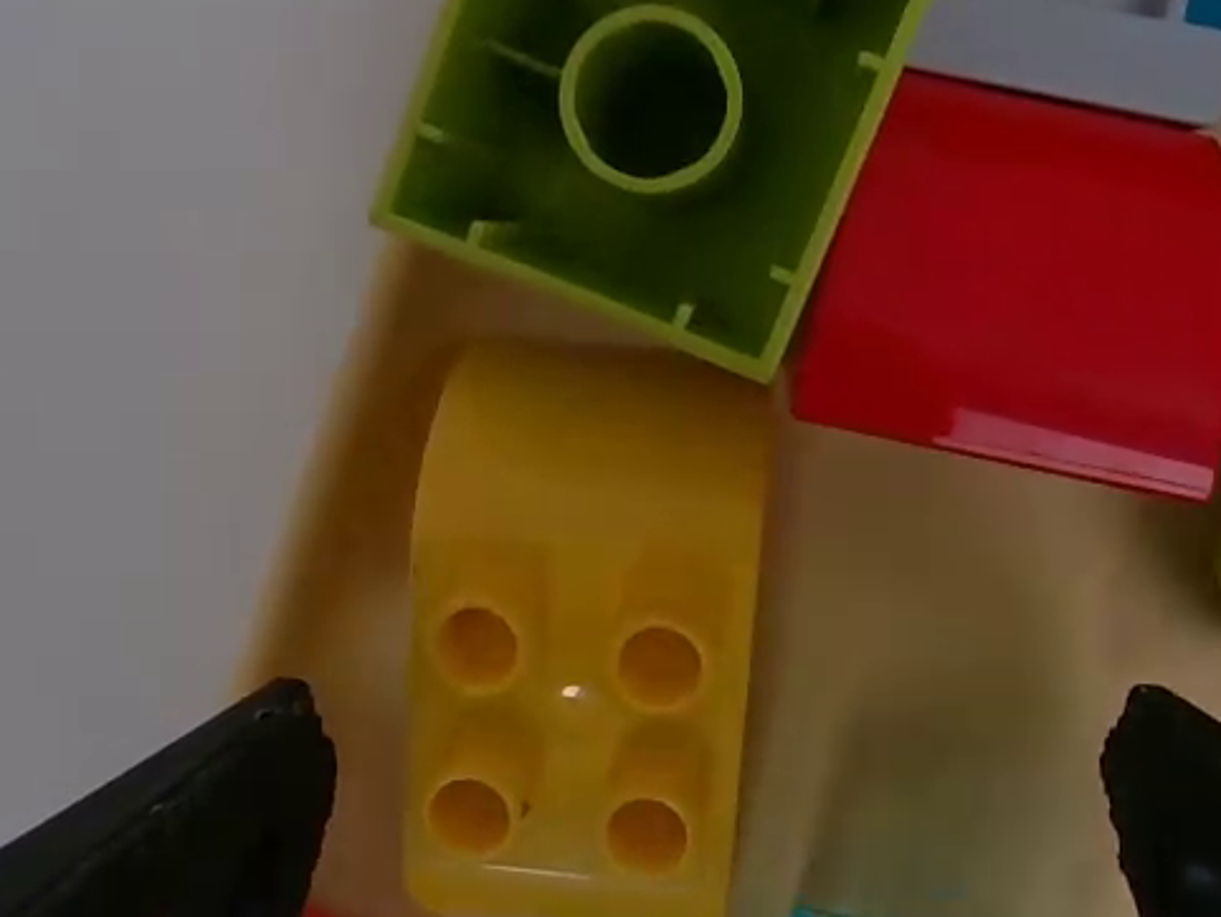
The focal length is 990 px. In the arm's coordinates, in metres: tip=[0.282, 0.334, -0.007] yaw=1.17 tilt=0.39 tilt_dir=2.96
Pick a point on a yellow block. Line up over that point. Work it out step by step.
Yellow block: at (586, 639)
Where the gripper would land: (713, 740)
Gap right in the picture ≈ -0.011 m
Gap up in the picture ≈ 0.011 m
Picture right, in the arm's axes = (cos(yaw), sin(yaw)) = (cos(1.17), sin(1.17)) = (0.390, 0.921)
Picture up, in the arm's axes = (-sin(yaw), cos(yaw)) = (-0.921, 0.390)
Move = gap right * picture right + gap up * picture up = -0.011 * (0.390, 0.921) + 0.011 * (-0.921, 0.390) = (-0.014, -0.006) m
Goal = tip + move = (0.282, 0.334) + (-0.014, -0.006) = (0.268, 0.328) m
Length of the move = sqrt((-0.014)^2 + (-0.006)^2) = 0.015 m
Lined up before the move (within 0.02 m)? 0.015 < 0.02, so yes
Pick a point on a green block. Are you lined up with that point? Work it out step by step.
Green block: at (849, 94)
Where the gripper would land: (713, 740)
Gap right in the picture ≈ 0.012 m
Gap up in the picture ≈ 0.056 m
Picture right, in the arm's axes = (cos(yaw), sin(yaw)) = (cos(1.17), sin(1.17)) = (0.390, 0.921)
Picture up, in the arm's axes = (-sin(yaw), cos(yaw)) = (-0.921, 0.390)
Move = gap right * picture right + gap up * picture up = 0.012 * (0.390, 0.921) + 0.056 * (-0.921, 0.390) = (-0.047, 0.033) m
Goal = tip + move = (0.282, 0.334) + (-0.047, 0.033) = (0.235, 0.367) m
Length of the move = sqrt((-0.047)^2 + 0.033^2) = 0.057 m
Lined up (within 0.02 m)? 0.057 >= 0.02, so no
